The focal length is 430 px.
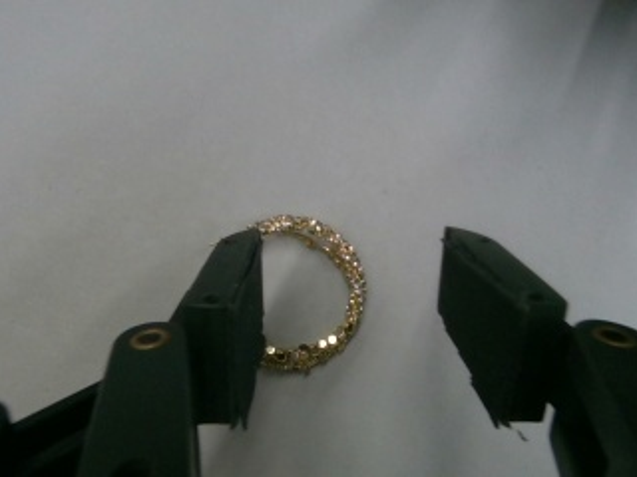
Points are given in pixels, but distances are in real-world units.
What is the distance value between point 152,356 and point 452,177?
12.5cm

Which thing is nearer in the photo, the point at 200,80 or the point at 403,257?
the point at 403,257

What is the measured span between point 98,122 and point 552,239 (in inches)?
6.43

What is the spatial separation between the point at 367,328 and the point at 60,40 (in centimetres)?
16.0

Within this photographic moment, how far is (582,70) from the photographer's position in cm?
18.8

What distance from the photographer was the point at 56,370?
0.115 meters

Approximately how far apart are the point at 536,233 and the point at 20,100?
0.188 m

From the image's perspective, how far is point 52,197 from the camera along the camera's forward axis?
13.6 centimetres

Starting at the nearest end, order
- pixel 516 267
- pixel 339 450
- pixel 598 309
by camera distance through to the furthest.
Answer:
pixel 516 267 < pixel 339 450 < pixel 598 309

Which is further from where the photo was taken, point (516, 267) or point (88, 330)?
point (88, 330)

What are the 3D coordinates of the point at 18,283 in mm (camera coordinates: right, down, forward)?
(-88, 13, 123)

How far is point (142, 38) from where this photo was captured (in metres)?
0.170

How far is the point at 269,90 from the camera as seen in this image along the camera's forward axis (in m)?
0.165

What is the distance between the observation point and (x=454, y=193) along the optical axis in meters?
0.153

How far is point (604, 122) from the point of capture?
0.176 m

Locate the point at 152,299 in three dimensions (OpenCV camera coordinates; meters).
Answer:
(-0.049, 0.018, 0.126)

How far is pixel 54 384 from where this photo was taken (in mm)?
113
